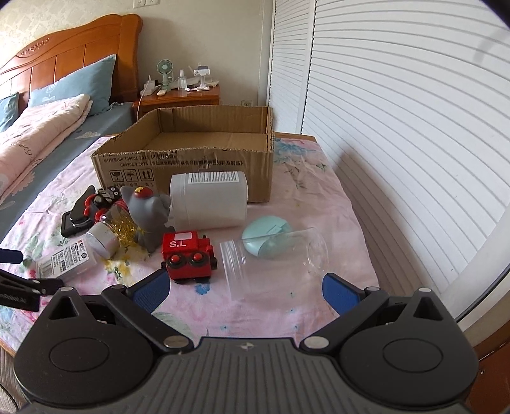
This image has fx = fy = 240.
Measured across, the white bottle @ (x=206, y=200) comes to 82 mm.
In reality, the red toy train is 49 mm wide.
